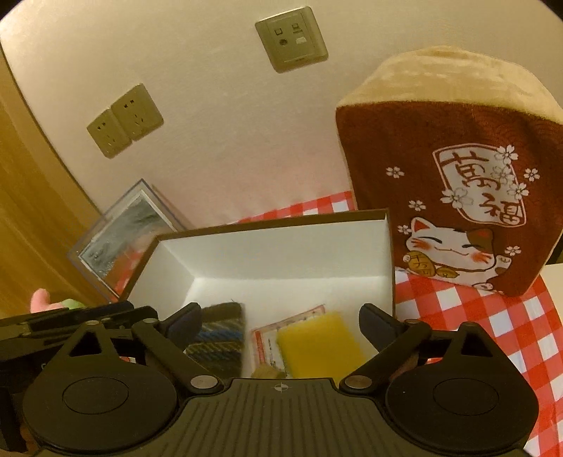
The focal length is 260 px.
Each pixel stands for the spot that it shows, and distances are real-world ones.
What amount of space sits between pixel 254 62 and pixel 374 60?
0.183 m

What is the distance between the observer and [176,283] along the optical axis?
16.60 inches

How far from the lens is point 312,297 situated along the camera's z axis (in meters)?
0.351

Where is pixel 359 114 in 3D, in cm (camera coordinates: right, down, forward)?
(6.6, -10.9, 19.9)

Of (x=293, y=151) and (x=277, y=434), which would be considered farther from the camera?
(x=293, y=151)

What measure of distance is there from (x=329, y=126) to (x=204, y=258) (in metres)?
0.295

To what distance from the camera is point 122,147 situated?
435 millimetres

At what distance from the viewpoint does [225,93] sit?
37.0 cm

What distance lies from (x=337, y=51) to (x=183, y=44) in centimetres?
23.8

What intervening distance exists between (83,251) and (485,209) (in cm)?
60.7

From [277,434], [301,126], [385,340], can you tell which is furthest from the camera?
[301,126]

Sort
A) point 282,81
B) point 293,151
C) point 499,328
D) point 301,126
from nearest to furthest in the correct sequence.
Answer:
1. point 499,328
2. point 282,81
3. point 301,126
4. point 293,151

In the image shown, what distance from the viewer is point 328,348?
10.11 inches

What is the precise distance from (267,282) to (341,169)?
240 millimetres

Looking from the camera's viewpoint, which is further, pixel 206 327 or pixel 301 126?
pixel 301 126

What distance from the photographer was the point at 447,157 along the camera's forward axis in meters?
0.177

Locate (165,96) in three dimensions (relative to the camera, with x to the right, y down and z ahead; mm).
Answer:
(-198, -251, 369)

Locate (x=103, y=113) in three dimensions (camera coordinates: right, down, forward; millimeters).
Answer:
(-342, -250, 377)

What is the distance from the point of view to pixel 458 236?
22.3 cm

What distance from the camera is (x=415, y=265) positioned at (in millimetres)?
295

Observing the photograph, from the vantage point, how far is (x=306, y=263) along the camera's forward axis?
0.346 m

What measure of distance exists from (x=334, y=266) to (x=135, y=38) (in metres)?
0.488

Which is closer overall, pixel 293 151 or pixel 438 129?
pixel 438 129
